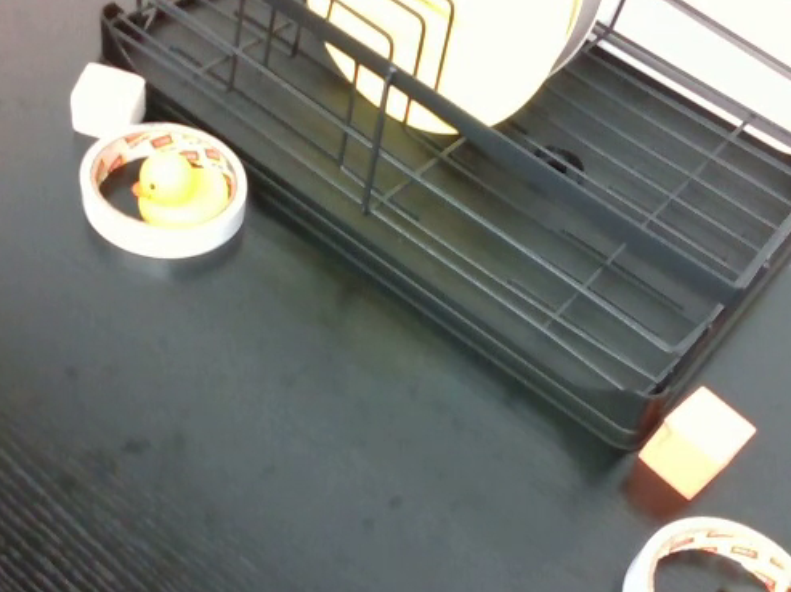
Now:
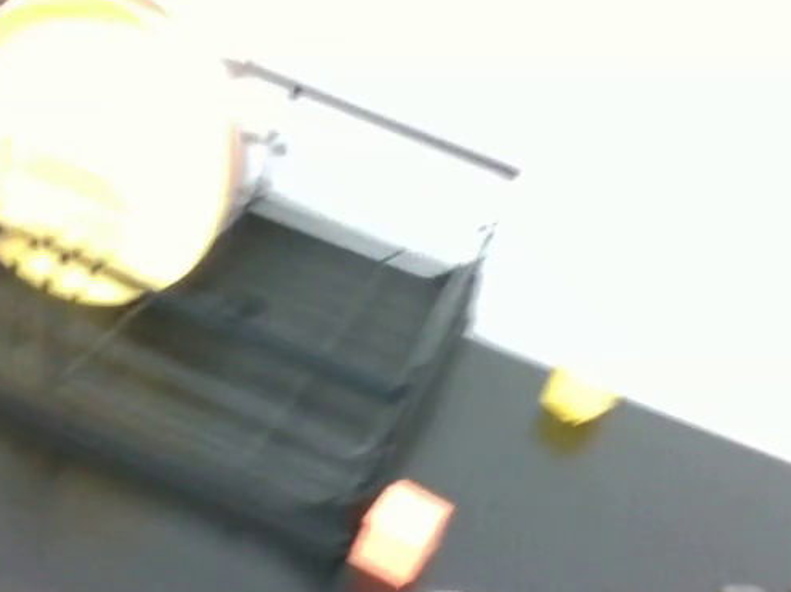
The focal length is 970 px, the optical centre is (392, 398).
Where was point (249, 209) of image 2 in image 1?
[591, 47]
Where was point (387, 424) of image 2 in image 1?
[712, 319]
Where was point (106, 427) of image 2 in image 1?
[408, 264]
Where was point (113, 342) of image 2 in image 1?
[427, 176]
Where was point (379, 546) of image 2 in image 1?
[673, 452]
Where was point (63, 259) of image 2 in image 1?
[389, 79]
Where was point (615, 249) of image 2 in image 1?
out of view
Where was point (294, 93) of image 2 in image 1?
out of view
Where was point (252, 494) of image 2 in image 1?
[543, 365]
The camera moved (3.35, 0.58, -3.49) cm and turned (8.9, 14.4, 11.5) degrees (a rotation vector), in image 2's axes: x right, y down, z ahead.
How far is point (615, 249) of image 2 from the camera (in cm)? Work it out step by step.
In image 1: out of view, so can't triangulate
Estimated depth ≈ 75.8 cm
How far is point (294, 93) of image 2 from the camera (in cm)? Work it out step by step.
In image 1: out of view, so can't triangulate
Estimated depth ≈ 76.0 cm
